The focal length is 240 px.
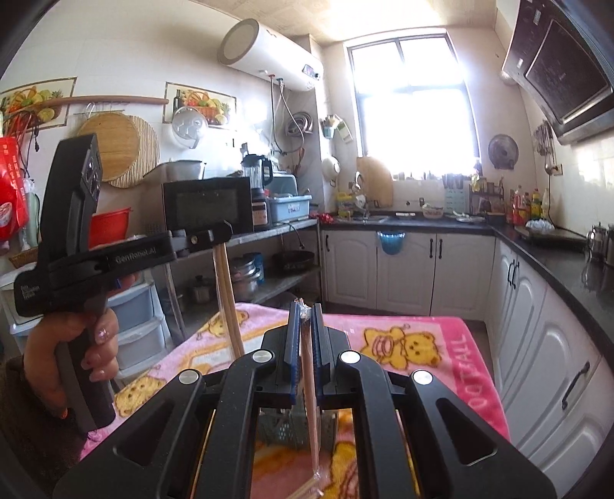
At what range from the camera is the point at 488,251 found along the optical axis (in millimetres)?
1129

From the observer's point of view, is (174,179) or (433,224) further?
(433,224)

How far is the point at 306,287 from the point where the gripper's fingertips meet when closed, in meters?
1.794

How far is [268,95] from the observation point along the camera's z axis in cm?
166.6

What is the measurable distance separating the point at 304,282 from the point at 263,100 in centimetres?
156.1

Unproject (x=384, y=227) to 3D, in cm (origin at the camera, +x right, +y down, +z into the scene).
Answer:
(52.5, -16.6, 148.1)

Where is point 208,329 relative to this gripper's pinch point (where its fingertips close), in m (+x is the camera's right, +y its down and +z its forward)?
(-0.306, 0.207, 0.552)

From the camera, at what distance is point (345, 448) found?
0.273 meters

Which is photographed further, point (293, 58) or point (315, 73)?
point (315, 73)

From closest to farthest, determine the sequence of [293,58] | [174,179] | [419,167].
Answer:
[174,179] < [293,58] < [419,167]

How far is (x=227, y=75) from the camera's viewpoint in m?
1.305

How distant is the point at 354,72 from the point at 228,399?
2.725 m

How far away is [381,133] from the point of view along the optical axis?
1.931m

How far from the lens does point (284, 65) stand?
1.319m

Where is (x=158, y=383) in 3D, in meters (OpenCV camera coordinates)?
(-0.349, 0.312, 0.417)

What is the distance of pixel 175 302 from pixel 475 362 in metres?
1.005

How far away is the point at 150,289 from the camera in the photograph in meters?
0.789

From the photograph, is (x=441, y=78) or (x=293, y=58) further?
(x=441, y=78)

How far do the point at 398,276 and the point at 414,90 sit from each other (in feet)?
5.728

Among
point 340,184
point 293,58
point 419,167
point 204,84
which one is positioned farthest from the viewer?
point 340,184

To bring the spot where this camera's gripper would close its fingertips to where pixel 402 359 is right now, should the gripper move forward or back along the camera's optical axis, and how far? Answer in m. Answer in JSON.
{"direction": "forward", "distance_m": 0.348}

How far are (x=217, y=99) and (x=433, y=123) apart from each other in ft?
5.872

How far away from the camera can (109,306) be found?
61.1 cm

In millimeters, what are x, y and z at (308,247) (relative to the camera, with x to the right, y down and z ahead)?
(29, -38, 1831)

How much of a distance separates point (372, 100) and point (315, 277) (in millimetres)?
1784

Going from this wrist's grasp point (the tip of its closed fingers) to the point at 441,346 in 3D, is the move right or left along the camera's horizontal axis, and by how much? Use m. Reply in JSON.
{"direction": "right", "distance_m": 0.344}

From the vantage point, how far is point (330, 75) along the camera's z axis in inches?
75.43
